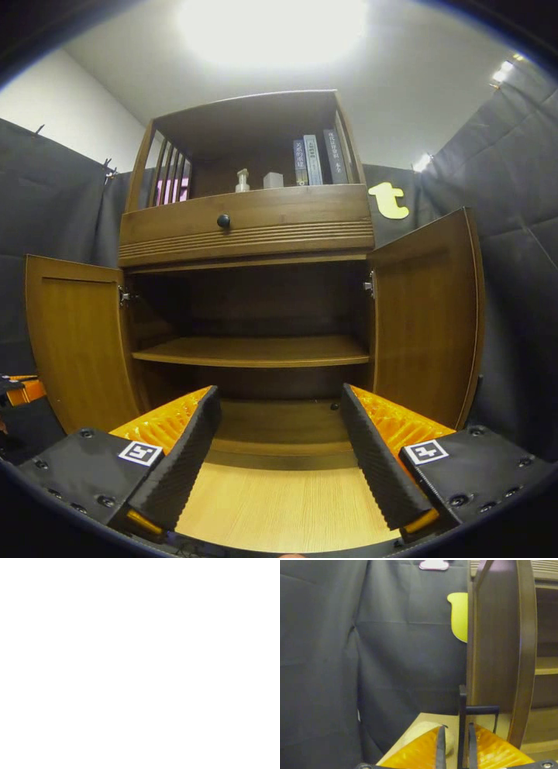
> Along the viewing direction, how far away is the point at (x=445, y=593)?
0.714 m
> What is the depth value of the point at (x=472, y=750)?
0.096 m
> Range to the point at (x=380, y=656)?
0.819 m
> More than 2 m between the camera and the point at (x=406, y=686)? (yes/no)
No
